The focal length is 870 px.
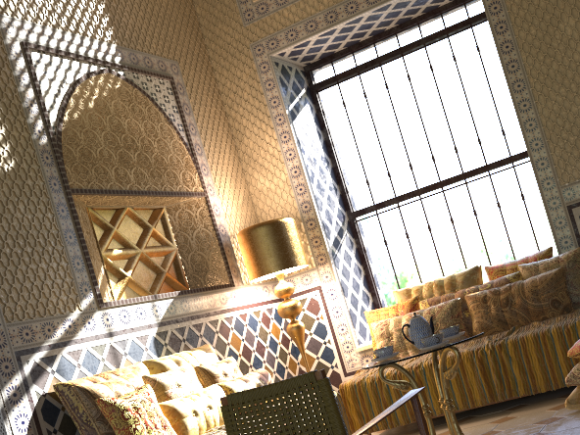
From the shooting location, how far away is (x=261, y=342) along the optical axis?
35.2 feet

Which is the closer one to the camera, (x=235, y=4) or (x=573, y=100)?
(x=573, y=100)

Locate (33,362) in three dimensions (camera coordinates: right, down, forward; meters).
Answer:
(-2.17, 1.23, 7.50)

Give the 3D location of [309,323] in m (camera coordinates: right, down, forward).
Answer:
(0.25, 1.39, 11.33)

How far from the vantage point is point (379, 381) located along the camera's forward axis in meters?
9.46

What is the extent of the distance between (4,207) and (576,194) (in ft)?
19.8

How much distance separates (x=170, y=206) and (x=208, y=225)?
0.52 meters

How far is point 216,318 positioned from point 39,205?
2.64 meters

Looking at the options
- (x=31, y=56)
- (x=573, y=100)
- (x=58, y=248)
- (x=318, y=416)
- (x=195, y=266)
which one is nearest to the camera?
(x=318, y=416)

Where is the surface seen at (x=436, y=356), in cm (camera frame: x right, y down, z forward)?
(128, 121, 744)

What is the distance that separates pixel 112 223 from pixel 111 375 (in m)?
2.09

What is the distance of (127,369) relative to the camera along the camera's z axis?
26.8 feet

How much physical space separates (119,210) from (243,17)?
3.47m

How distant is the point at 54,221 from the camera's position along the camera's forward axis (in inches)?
327

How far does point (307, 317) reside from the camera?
37.2 ft

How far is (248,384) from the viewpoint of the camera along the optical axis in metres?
8.78

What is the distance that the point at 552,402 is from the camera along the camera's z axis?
8.52m

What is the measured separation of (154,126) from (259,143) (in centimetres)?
179

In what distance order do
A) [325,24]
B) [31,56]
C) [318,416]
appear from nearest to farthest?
[318,416], [31,56], [325,24]

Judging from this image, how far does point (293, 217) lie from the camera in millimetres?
11406

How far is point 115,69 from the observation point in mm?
9997

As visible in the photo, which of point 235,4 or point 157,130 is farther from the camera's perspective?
point 235,4

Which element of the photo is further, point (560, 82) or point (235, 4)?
point (235, 4)
